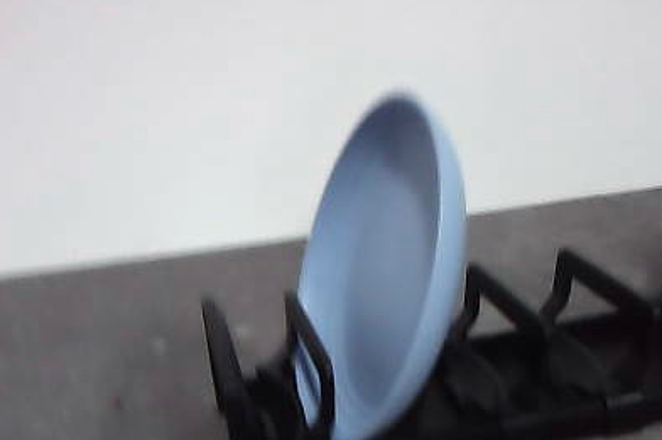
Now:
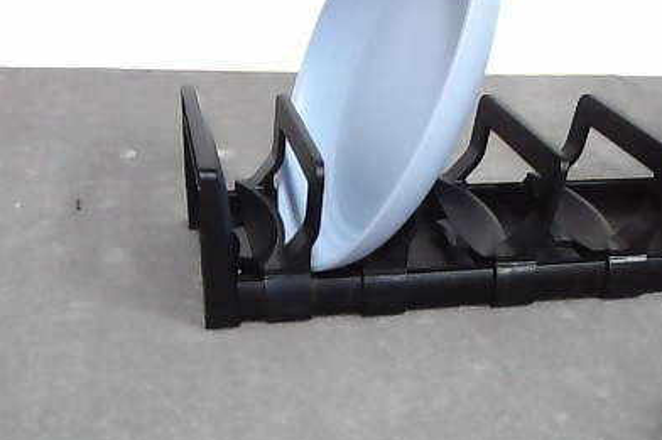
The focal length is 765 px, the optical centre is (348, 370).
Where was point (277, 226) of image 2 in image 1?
[298, 411]
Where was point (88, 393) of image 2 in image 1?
out of view
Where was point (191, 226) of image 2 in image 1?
[221, 415]
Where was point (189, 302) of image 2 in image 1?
out of view
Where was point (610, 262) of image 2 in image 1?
[607, 404]
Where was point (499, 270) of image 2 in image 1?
[504, 427]
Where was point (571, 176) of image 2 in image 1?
[563, 318]
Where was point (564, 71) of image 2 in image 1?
[550, 197]
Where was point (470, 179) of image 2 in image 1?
[470, 333]
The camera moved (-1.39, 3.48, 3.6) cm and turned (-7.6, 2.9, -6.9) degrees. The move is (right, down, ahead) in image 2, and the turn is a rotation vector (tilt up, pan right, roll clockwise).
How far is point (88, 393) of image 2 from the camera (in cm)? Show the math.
Match in image 1: out of view, so can't triangulate
Depth by eye ~ 32.5 cm
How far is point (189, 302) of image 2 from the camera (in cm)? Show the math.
Match in image 1: out of view, so can't triangulate
Depth by eye ~ 38.7 cm
